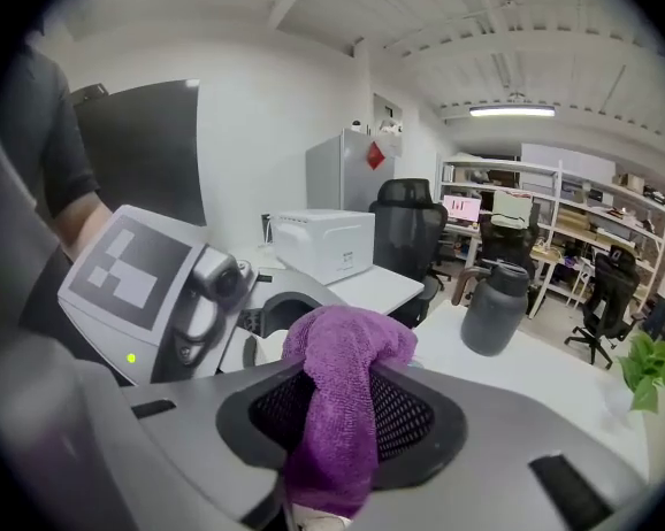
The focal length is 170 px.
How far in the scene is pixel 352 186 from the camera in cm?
105.1

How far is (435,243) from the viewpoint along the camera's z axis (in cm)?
84.9

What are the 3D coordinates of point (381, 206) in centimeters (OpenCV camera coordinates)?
(31.4, -38.6, 106.6)

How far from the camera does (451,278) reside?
2199mm

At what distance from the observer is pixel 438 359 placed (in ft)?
1.08

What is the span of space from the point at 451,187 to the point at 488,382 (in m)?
3.40

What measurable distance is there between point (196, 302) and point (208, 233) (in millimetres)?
1284

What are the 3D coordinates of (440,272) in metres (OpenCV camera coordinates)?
(1.514, 0.103, 2.190)

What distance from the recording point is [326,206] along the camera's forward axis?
1.22 metres

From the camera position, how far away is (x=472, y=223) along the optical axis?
2045 millimetres

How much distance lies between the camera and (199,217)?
556 millimetres

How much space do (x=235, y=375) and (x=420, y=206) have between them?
1.07 meters

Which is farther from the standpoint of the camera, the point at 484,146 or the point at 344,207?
the point at 484,146

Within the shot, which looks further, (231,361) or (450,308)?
(450,308)

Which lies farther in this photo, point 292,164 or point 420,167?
point 420,167

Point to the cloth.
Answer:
[341, 414]

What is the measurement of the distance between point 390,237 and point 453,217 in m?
1.99

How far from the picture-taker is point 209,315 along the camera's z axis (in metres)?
0.09
